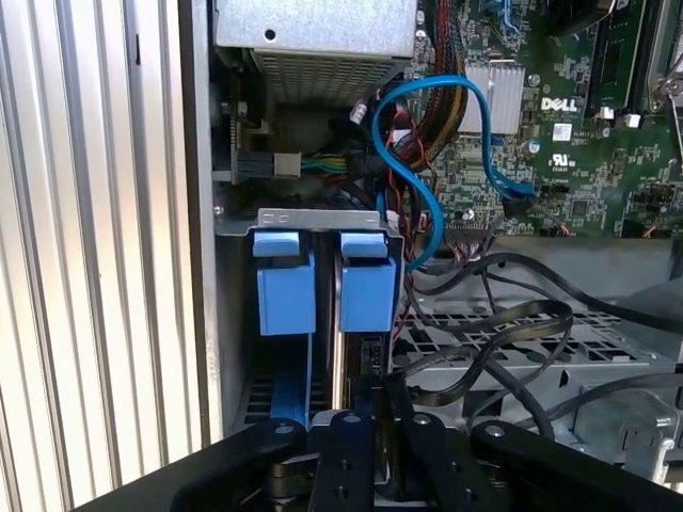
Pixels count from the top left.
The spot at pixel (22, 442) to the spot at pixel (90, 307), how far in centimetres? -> 11.8 cm.
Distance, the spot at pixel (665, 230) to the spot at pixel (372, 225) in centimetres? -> 29.0 cm.
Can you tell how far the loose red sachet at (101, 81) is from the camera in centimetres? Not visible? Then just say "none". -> none
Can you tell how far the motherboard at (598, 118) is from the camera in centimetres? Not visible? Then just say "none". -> 29.5 cm.
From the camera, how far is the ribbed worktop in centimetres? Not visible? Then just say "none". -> 29.2 cm.
